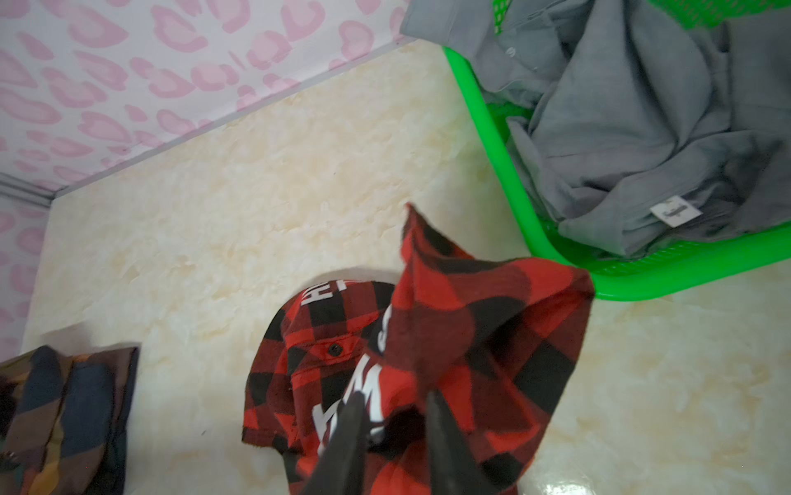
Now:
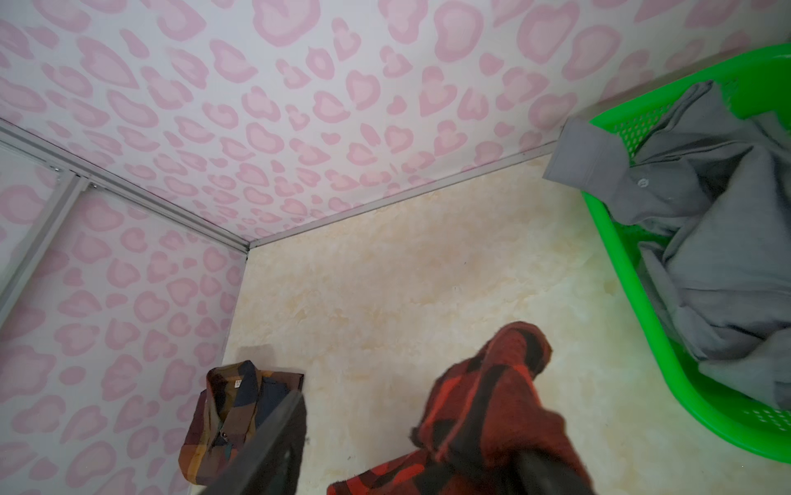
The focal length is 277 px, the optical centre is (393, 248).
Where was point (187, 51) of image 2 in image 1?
out of view
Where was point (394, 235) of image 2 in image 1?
[251, 153]
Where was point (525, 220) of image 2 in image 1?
[398, 115]
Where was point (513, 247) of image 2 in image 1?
[386, 147]
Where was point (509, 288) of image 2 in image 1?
[383, 193]
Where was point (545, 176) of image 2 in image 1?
[403, 29]
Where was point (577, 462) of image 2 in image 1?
on the gripper
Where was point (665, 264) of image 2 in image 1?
[531, 133]
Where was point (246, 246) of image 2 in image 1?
[49, 198]
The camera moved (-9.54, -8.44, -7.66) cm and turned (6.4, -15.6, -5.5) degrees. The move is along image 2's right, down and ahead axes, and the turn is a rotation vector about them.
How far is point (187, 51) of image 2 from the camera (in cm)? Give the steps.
Same point in image 1: out of view, so can't triangulate
Estimated depth: about 41.2 cm
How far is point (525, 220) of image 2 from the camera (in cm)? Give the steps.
Same point in image 1: (398, 115)
Lens distortion: small, but non-square pixels can throw off triangulation
Estimated depth: about 48.1 cm
